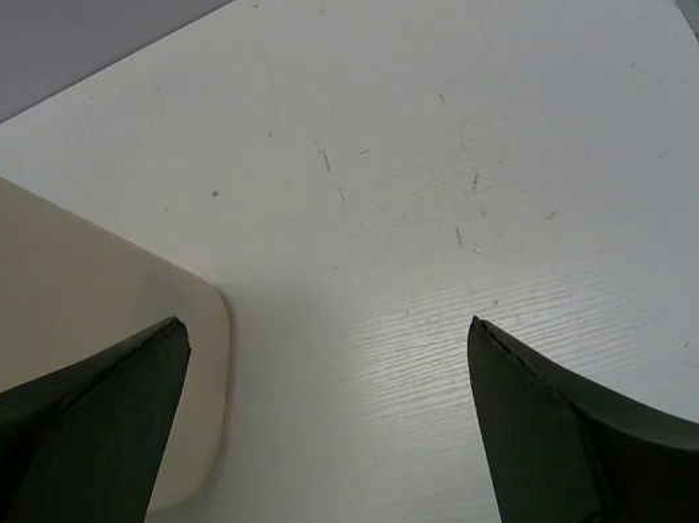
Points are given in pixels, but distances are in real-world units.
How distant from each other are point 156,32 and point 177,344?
1.733 ft

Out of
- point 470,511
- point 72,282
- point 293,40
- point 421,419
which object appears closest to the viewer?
point 72,282

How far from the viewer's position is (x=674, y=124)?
1.115ft

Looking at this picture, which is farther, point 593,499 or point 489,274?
point 489,274

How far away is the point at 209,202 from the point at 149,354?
372 millimetres

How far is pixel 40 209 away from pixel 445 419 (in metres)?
0.27

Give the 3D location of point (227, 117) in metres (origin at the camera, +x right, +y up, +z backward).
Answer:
(-0.117, 0.137, -0.498)

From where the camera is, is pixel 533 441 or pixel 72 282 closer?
pixel 533 441

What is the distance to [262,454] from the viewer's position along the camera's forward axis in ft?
1.25

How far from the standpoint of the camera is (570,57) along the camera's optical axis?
1.253ft

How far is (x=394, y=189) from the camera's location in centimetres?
40.6

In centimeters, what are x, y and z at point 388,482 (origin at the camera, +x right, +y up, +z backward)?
(2.6, -14.7, -34.2)

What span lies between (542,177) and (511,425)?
0.29m

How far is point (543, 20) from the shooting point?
400 mm

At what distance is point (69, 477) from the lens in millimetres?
86

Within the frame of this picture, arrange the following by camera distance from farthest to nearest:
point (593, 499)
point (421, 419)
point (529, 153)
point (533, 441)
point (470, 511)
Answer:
point (529, 153) → point (421, 419) → point (470, 511) → point (533, 441) → point (593, 499)

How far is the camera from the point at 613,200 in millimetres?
340

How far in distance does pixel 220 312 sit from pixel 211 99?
227 mm

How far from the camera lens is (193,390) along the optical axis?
364 millimetres

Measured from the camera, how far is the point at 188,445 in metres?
0.36

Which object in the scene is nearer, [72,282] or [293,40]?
[72,282]

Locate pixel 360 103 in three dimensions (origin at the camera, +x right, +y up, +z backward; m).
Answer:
(0.009, 0.134, -0.443)

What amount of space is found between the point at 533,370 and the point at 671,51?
0.35 meters
